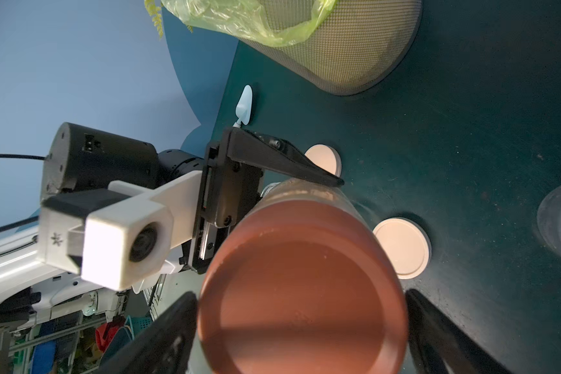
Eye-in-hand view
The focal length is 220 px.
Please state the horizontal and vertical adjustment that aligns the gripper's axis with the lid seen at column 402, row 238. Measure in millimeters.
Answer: 154 mm right, then 119 mm down.
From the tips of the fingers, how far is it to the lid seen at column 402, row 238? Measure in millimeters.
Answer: 269 mm.
